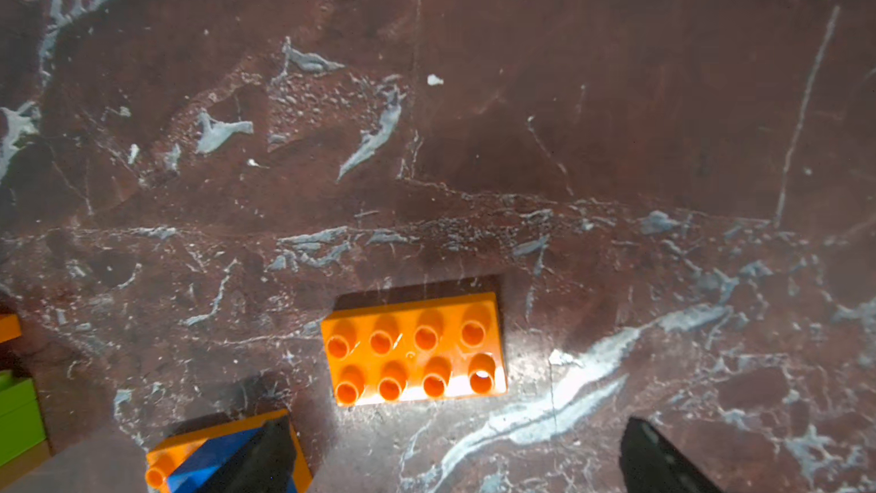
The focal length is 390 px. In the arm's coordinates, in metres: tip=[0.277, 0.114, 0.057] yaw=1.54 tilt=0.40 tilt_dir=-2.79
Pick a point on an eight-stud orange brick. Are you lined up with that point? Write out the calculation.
Eight-stud orange brick: at (414, 348)
Going straight down, the gripper lands at: (472, 367)
Error right in the picture ≈ -0.021 m
Error up in the picture ≈ 0.003 m
Picture right, in the arm's axes = (cos(yaw), sin(yaw)) = (cos(1.54), sin(1.54)) = (0.031, 1.000)
Picture up, in the arm's axes = (-sin(yaw), cos(yaw)) = (-1.000, 0.031)
Move = error right * picture right + error up * picture up = -0.021 * (0.031, 1.000) + 0.003 * (-1.000, 0.031) = (-0.004, -0.021) m
Target = tip + move = (0.277, 0.114) + (-0.004, -0.021) = (0.273, 0.093) m
Length of the move = sqrt((-0.004)^2 + (-0.021)^2) = 0.021 m
Lined up (within 0.02 m)? 0.021 >= 0.02, so no
